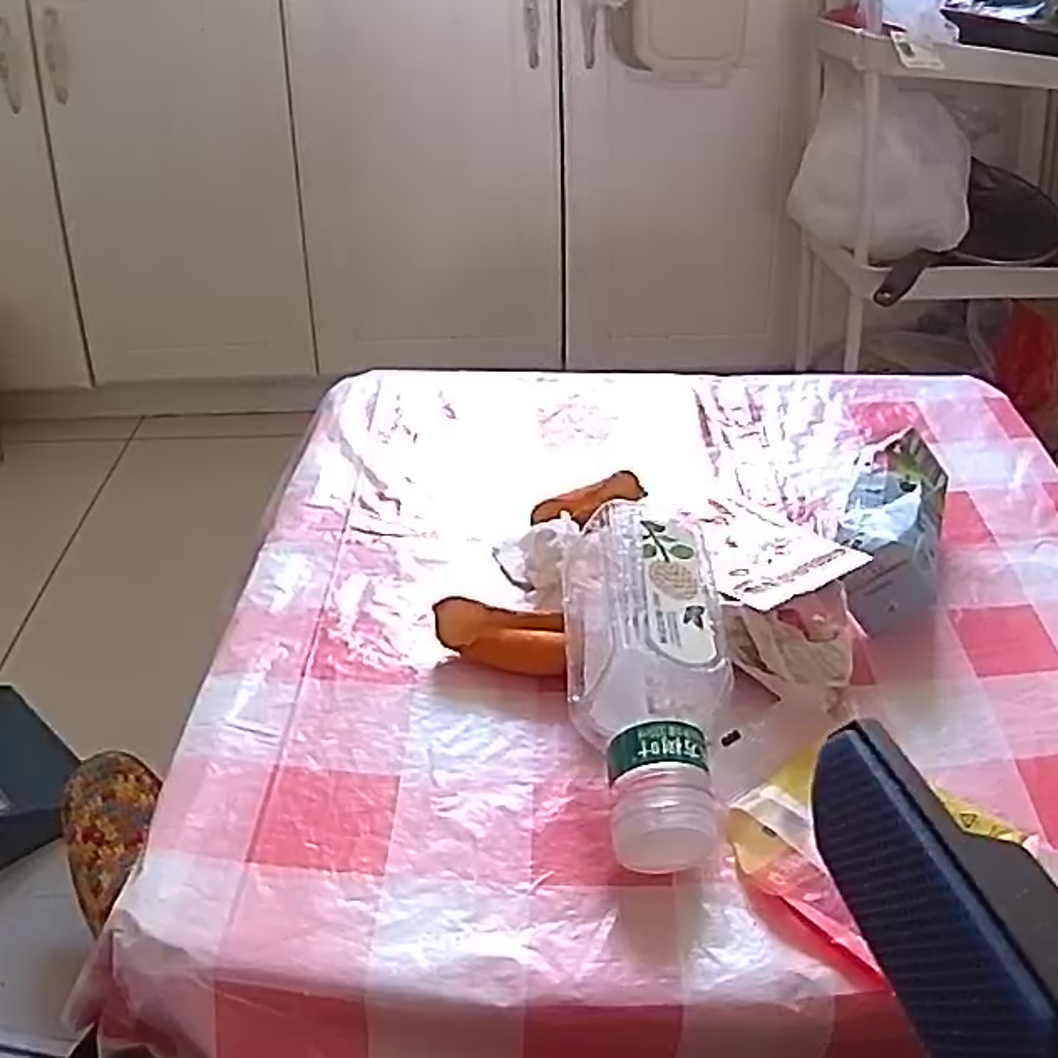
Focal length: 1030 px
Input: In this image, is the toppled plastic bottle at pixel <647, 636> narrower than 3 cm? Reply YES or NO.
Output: NO
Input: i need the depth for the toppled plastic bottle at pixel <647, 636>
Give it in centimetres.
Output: 40
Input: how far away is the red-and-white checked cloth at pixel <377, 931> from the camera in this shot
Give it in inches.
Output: 14
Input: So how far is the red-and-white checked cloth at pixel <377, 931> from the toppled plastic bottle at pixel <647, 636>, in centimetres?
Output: 16
